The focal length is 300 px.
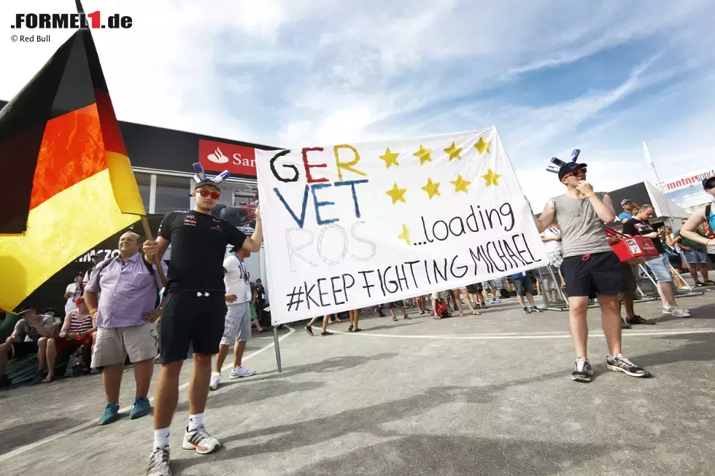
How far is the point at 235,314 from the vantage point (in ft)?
14.8

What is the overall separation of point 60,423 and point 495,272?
5.09 metres

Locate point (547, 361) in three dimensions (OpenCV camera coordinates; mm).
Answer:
(2039, 1323, 3266)

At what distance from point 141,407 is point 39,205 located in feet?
7.40

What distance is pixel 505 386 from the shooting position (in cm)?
272

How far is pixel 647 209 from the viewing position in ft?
18.1

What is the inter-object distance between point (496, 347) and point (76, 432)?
4878 mm

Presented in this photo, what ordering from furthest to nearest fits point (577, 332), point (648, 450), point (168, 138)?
point (168, 138) > point (577, 332) > point (648, 450)

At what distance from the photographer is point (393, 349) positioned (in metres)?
5.01

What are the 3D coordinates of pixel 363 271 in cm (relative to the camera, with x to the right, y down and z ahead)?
(6, 35, 318)

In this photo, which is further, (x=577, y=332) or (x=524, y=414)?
(x=577, y=332)

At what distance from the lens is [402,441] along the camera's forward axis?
79.5 inches

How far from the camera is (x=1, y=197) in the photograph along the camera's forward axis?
2.64 meters

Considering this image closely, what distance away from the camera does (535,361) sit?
10.8 feet

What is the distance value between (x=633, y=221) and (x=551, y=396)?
15.5 feet

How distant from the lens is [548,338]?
4270 mm

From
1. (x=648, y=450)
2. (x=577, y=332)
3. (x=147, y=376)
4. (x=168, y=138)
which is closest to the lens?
(x=648, y=450)

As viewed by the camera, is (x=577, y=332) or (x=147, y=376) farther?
(x=147, y=376)

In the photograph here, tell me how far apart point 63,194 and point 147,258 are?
1.25 m

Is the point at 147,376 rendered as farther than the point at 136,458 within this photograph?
Yes

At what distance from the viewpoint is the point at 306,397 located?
3129mm

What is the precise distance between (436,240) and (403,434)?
1.92 metres

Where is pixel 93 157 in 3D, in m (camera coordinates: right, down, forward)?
(-2.64, -0.80, 3.05)
